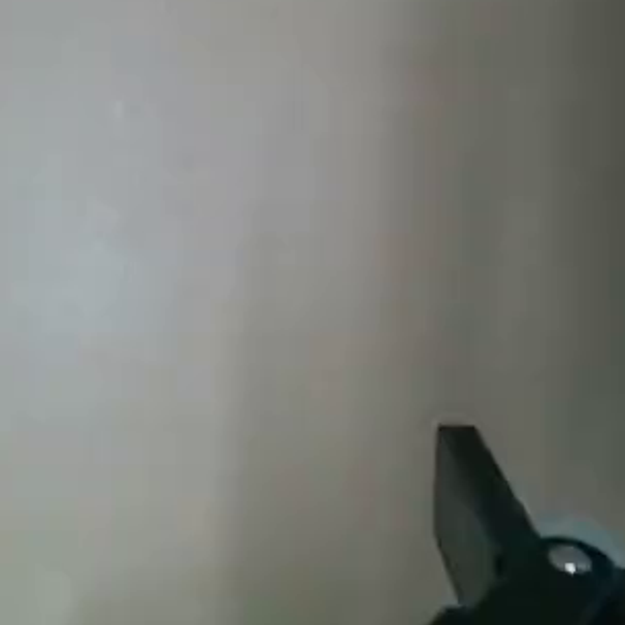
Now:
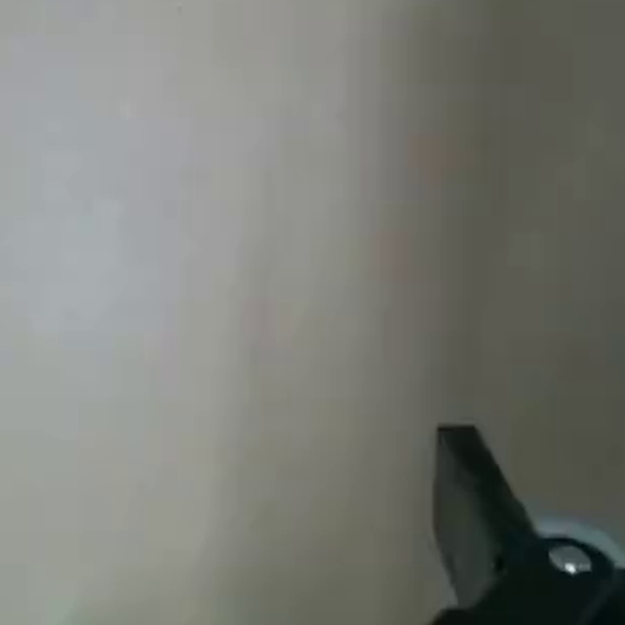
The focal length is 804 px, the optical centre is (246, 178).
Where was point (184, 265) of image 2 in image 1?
[176, 261]
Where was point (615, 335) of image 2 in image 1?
[604, 326]
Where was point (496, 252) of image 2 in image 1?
[484, 246]
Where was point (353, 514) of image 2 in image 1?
[347, 509]
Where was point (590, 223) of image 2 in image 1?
[577, 216]
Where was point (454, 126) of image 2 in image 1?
[441, 121]
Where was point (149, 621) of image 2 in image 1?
[146, 619]
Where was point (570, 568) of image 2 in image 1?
on the gripper
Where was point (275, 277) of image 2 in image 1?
[266, 273]
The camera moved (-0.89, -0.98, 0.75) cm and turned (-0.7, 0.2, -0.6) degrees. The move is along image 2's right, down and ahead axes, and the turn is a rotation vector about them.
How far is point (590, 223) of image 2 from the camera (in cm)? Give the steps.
Same point in image 1: (577, 216)
Lens distortion: small
Without the rotation = (577, 216) rotated by (0.7, -0.2, 0.6) degrees = (573, 210)
Parallax in x = 573 - 590 = -17 px
Pixels from centre = 573 - 246 = 327 px
Depth = (focal length · move right - pixels from centre · move ahead) / parallax = (804 · (-0.89) - 327 · 0.75) / (-17) = (-715.56 - 245.25) / (-17) = -960.81 / (-17) = 56.5 cm
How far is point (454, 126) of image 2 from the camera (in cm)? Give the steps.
Same point in image 1: (441, 121)
Lens distortion: small
Without the rotation = (441, 121) rotated by (0.7, -0.2, 0.6) degrees = (439, 113)
Parallax in x = 439 - 454 = -15 px
Pixels from centre = 439 - 246 = 193 px
Depth = (focal length · move right - pixels from centre · move ahead) / parallax = (804 · (-0.89) - 193 · 0.75) / (-15) = (-715.56 - 144.75) / (-15) = -860.31 / (-15) = 57.4 cm
